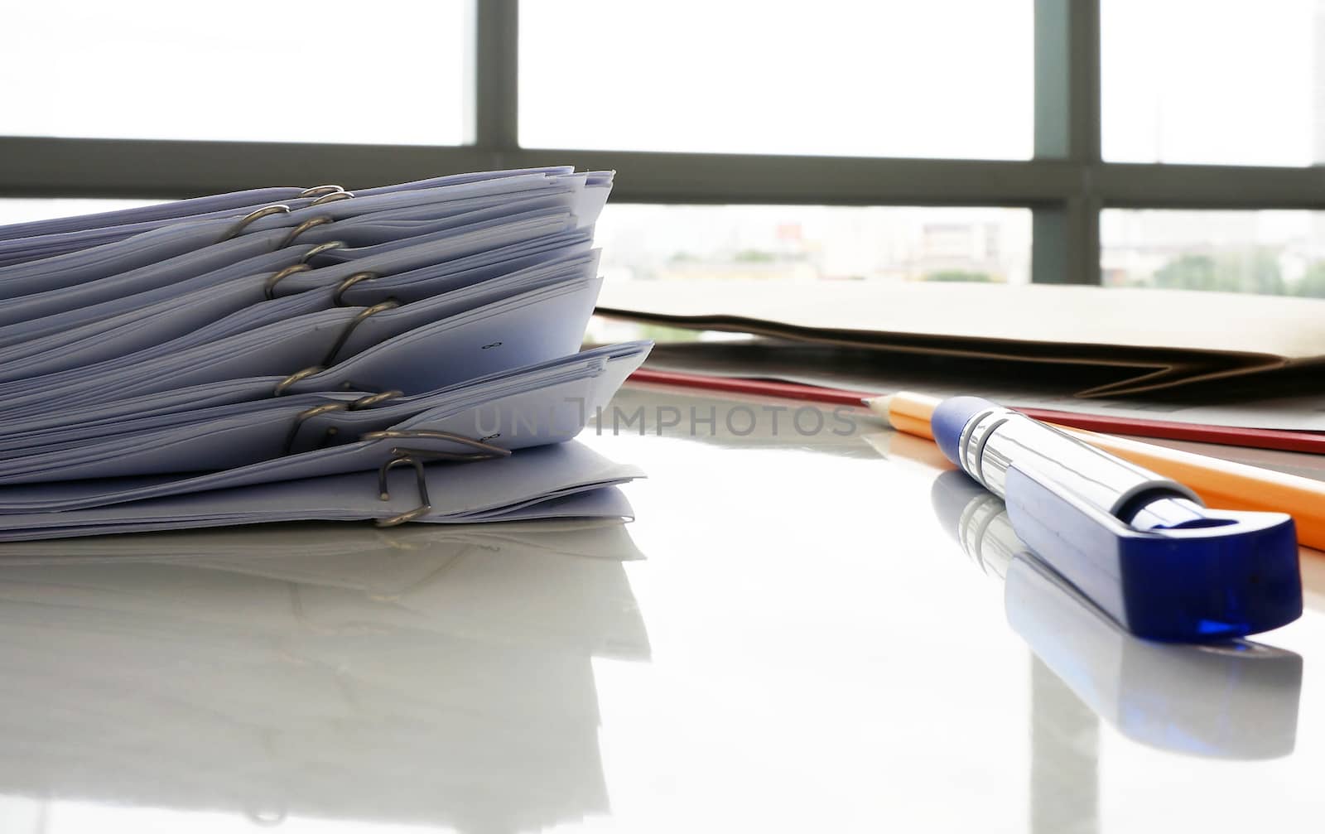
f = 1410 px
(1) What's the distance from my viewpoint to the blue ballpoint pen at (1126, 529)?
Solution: 16.2 cm
